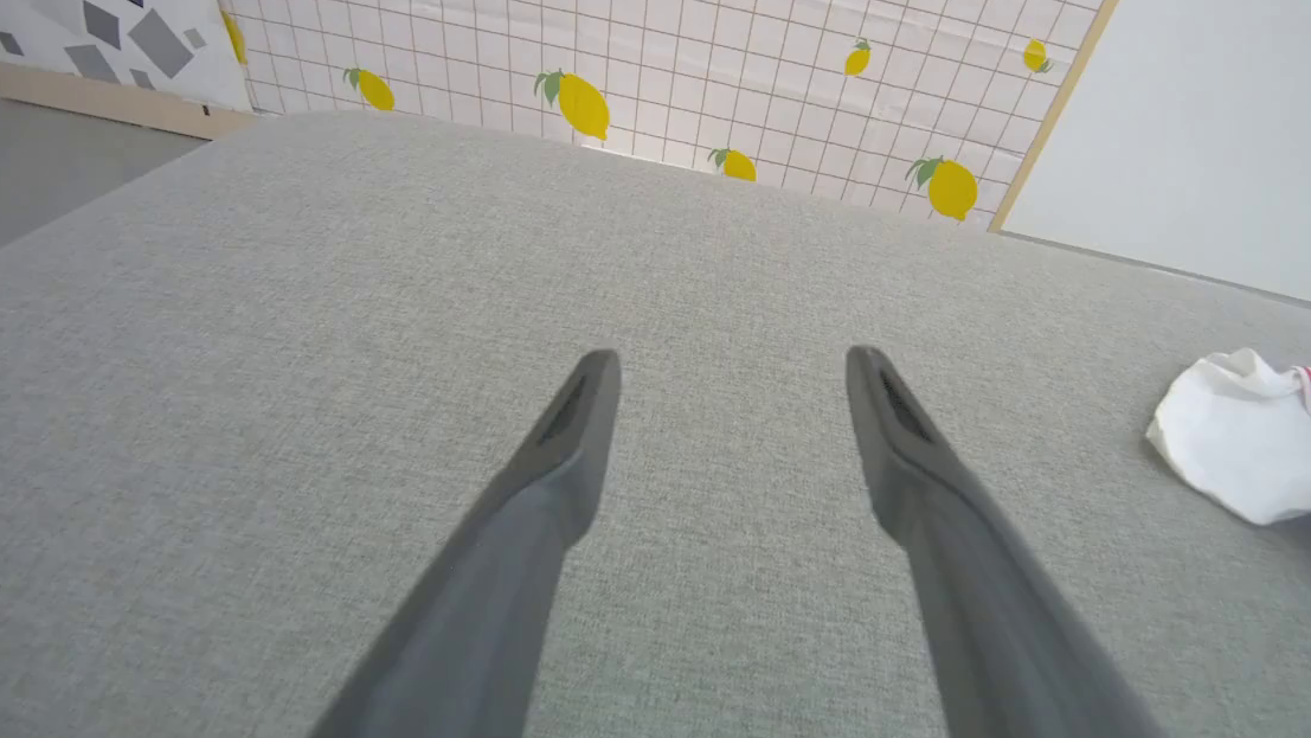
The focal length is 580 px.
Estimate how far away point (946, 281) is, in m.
0.333
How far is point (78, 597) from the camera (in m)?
0.144
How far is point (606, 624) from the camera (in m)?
0.159
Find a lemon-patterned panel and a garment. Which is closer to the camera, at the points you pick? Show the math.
Lemon-patterned panel: pixel (664, 39), depth ≈ 82.0 cm
Garment: pixel (1291, 464), depth ≈ 24.9 cm
Comparison: 24.9 < 82.0
Closer to the camera: garment
